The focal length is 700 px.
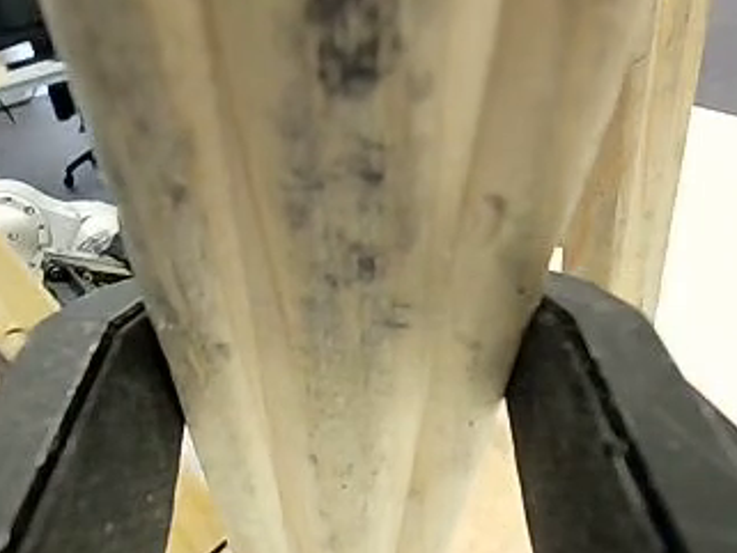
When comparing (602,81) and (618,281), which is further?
(618,281)

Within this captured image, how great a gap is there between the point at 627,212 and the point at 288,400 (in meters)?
0.117

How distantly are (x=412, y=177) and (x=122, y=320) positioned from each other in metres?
0.036

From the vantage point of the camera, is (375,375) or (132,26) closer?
(132,26)

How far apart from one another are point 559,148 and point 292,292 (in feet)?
0.094

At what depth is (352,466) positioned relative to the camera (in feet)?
0.297

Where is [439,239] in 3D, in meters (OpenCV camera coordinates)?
(0.007, -0.004, 0.067)

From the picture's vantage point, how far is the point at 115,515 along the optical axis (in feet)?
0.229

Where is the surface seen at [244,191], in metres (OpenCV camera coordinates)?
(-0.011, -0.008, 0.061)

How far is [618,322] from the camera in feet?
0.242

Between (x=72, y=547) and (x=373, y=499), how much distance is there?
0.045 metres

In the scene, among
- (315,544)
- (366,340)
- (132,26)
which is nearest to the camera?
(132,26)

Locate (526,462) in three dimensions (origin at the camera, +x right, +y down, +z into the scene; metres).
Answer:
(0.019, 0.022, 0.084)

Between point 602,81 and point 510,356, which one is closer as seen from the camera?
point 602,81

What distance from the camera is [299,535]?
10.3cm

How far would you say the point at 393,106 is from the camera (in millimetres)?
57

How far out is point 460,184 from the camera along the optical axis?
63mm

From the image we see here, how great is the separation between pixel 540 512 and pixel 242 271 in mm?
44

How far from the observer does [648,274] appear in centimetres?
19.1

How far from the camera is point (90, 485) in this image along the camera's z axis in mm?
64

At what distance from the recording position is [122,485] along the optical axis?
71 millimetres

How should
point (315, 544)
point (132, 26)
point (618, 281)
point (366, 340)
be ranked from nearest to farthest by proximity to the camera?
point (132, 26) < point (366, 340) < point (315, 544) < point (618, 281)
